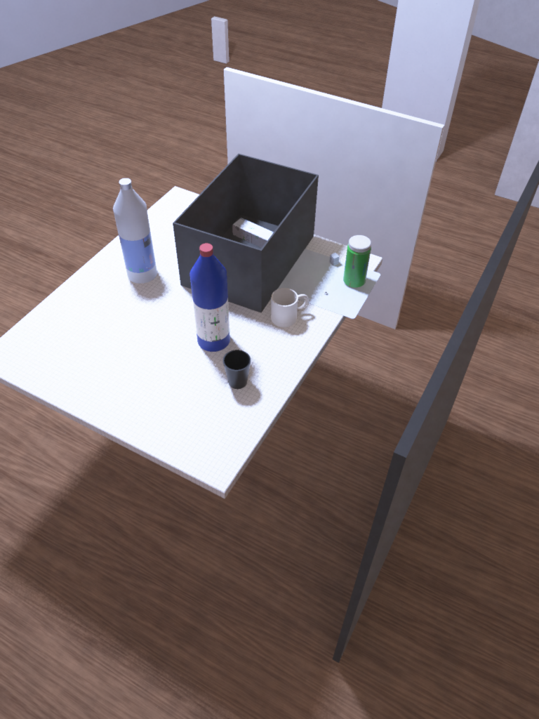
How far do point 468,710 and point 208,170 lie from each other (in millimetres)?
2709

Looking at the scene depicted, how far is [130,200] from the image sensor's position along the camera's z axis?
5.321 feet

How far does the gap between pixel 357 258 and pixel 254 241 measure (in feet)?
1.185

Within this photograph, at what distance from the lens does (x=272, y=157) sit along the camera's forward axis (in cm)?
230.0

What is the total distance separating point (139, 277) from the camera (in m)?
1.793

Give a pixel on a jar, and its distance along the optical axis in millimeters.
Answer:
(356, 261), 1726 millimeters

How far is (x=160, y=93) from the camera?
12.786 feet

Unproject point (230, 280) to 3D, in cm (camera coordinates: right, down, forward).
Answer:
(-10.6, -21.5, 169.8)

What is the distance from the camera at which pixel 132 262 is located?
1.754 m

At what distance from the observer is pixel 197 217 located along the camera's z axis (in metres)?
1.753

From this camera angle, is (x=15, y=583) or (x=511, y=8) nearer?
(x=15, y=583)

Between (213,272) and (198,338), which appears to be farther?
(198,338)

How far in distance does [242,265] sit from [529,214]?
2067mm

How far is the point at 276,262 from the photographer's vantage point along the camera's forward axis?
1.713m

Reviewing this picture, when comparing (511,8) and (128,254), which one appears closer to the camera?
(128,254)

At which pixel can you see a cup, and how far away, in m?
(236,363), 1.559 m

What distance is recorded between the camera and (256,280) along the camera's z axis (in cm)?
165.3

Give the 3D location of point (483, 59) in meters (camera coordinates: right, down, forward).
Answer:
(1.470, -2.056, 4.273)

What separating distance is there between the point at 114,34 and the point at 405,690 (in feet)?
14.833
